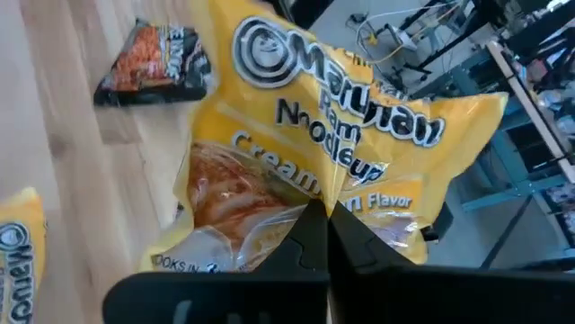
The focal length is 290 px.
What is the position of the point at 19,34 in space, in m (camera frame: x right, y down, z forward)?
(-0.282, -0.131, 0.298)

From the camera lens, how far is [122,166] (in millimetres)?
307

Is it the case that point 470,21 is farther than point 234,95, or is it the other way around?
point 470,21

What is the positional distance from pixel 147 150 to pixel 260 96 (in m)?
0.277

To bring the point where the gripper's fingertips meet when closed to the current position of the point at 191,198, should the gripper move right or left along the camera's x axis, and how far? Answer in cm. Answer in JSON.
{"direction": "left", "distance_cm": 5.1}

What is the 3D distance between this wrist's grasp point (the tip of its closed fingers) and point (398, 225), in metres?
0.035

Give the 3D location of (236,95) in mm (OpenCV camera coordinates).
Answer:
(-20, -23, 102)

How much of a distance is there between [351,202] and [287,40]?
6.3cm

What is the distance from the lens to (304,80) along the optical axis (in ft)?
0.317

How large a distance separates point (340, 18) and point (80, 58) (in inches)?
113.52

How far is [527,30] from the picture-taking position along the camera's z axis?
2.444 metres

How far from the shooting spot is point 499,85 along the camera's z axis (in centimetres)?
234.9

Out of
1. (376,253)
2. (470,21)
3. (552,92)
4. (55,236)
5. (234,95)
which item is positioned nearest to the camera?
(376,253)

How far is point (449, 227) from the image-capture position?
2347 mm

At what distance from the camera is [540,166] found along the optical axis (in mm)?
2216

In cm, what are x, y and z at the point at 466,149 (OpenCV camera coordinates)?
(7.4, -0.5, 12.4)

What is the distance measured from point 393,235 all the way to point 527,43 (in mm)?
3190

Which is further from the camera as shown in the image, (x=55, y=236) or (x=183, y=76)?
(x=183, y=76)

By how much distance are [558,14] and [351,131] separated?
3286 mm

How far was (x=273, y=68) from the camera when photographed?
0.317ft

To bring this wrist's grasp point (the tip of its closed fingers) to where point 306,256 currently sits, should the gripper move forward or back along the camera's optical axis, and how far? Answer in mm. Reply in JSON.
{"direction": "back", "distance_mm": 44}

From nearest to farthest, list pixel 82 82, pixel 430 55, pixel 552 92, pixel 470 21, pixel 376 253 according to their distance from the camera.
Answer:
pixel 376 253 → pixel 82 82 → pixel 552 92 → pixel 470 21 → pixel 430 55

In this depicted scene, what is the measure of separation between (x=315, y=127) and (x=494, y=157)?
9.574ft

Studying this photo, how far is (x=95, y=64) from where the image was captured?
33.4cm

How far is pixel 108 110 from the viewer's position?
0.322 m

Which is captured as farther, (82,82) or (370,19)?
(370,19)

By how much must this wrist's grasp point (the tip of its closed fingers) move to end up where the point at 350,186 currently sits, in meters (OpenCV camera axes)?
(0.012, -0.009, 0.004)
